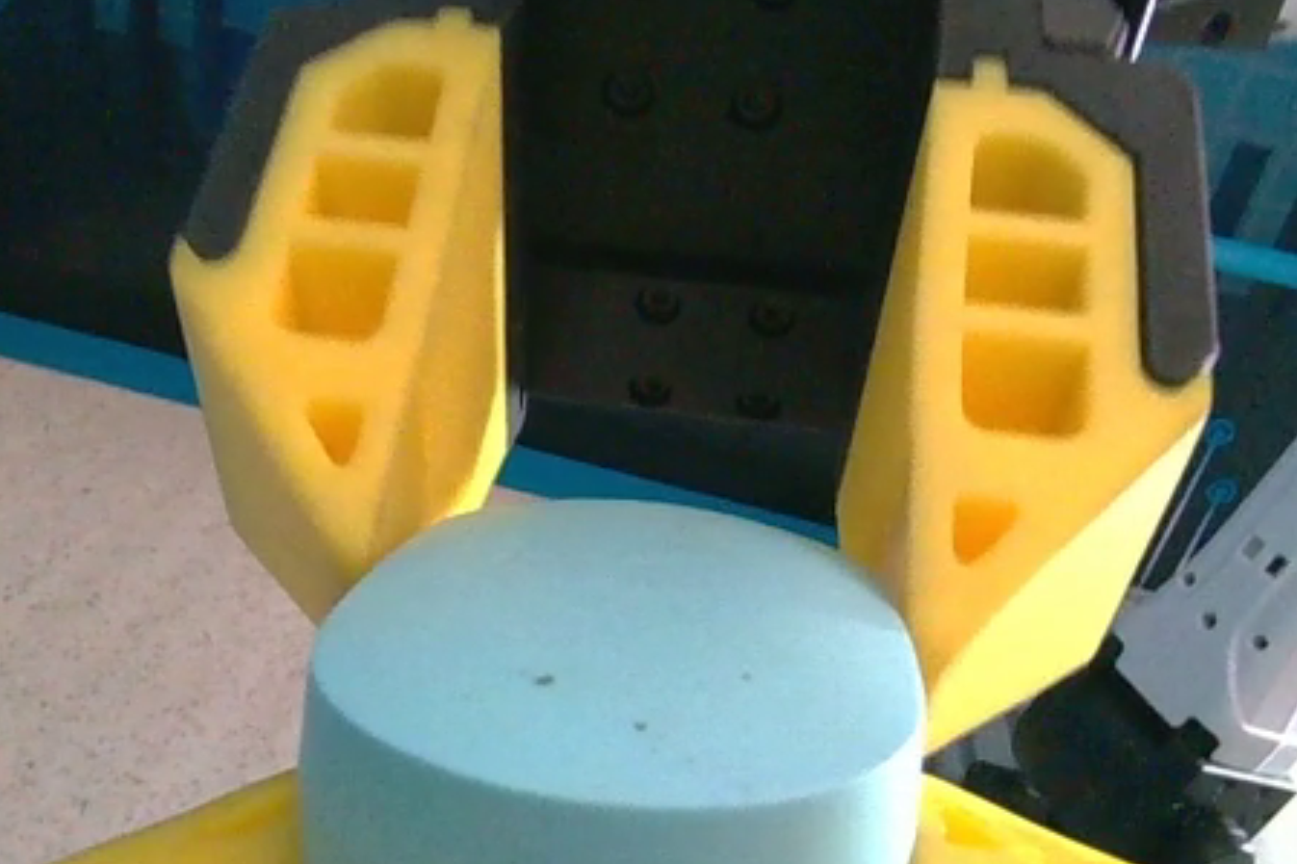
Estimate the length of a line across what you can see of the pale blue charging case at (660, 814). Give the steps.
Physical span ≈ 3.7 cm
Edges: (304, 814), (917, 814)
Apparent span = 917 - 304 = 613 px
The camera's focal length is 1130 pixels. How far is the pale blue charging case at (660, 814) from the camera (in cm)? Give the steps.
Distance from the camera = focal length · physical span / apparent span = 1130 · 3.7 / 613 = 6.8 cm
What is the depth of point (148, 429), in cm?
71.4
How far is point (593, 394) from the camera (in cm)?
16.7
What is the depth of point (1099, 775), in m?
0.41
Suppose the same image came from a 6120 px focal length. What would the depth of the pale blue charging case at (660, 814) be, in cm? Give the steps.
Distance from the camera = focal length · physical span / apparent span = 6120 · 3.7 / 613 = 36.9 cm
